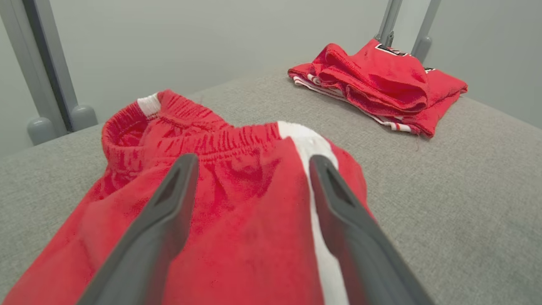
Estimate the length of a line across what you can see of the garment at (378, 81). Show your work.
Physical span ≈ 17.0 cm
Opposite edges: (319, 53), (444, 113)
Span in pixels = √((444 − 319)² + (113 − 53)²) = 139 px
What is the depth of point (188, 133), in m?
0.205
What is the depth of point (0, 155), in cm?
49.8
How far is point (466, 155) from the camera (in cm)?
30.9
